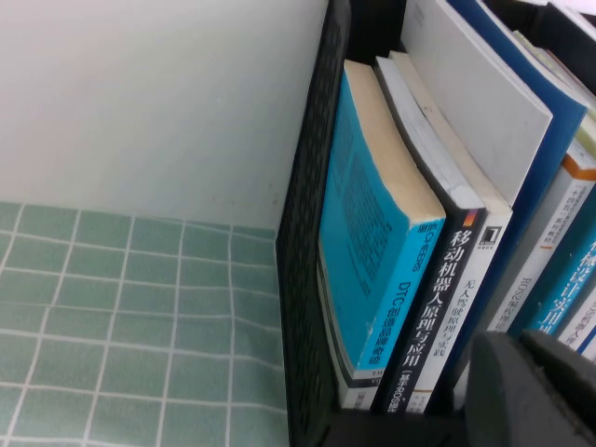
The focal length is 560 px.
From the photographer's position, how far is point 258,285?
1.917 ft

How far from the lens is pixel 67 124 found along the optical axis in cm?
53.0

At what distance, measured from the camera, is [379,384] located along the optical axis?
35.6 cm

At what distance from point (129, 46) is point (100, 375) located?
27.6cm

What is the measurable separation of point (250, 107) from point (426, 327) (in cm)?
30.6

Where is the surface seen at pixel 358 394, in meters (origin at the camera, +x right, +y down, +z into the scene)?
(0.036, 0.103, 0.354)

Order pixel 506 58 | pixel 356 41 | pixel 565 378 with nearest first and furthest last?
pixel 565 378
pixel 506 58
pixel 356 41

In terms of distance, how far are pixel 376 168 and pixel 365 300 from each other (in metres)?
0.075

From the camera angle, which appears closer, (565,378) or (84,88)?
(565,378)

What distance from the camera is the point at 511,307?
1.137 feet

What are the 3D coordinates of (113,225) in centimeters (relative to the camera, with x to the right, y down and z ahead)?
(-19.4, -0.4, 59.1)

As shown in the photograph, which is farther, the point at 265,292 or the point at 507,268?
the point at 265,292

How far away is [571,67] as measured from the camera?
0.388 m

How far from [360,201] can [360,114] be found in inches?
2.18

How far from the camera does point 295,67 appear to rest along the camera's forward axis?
52.1 centimetres

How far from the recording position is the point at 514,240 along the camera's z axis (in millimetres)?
320

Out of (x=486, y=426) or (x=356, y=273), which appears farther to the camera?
(x=356, y=273)

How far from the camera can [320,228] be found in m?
0.432

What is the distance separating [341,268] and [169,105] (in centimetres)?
26.5

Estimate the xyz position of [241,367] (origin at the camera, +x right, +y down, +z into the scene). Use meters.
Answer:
(-0.051, 0.119, 0.489)

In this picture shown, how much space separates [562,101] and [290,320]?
12.22 inches

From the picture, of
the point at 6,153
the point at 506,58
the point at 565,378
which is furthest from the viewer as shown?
the point at 6,153

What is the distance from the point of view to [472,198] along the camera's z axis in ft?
0.890
